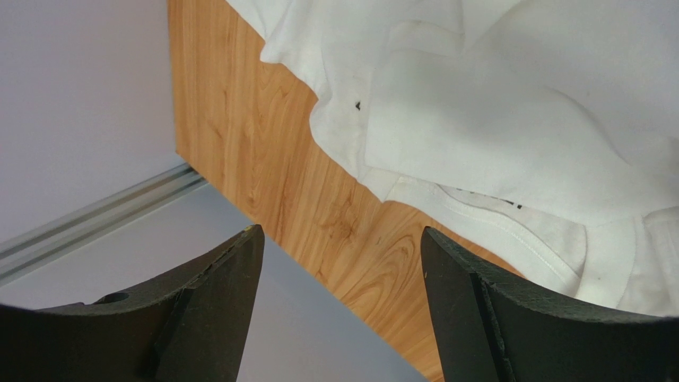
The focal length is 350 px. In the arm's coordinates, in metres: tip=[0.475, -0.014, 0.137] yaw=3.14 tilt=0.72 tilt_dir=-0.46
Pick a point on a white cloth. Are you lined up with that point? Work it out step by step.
White cloth: pixel (515, 92)
Spot straight below the gripper: (456, 145)
Error right in the image ~ 0.027 m
Error up in the image ~ 0.040 m
Image right, in the arm's axes = (cos(yaw), sin(yaw)) = (cos(3.14), sin(3.14)) = (-1.000, 0.002)
Image up, in the arm's axes = (-sin(yaw), cos(yaw)) = (-0.002, -1.000)
Move = error right * image right + error up * image up = 0.027 * (-1.000, 0.002) + 0.040 * (-0.002, -1.000) = (-0.027, -0.040) m
Goal = tip + move = (0.475, -0.014) + (-0.027, -0.040) = (0.448, -0.054) m
Length of the move = sqrt((-0.027)**2 + (-0.040)**2) = 0.048 m
Lined up (within 0.02 m)? 0.048 >= 0.02, so no
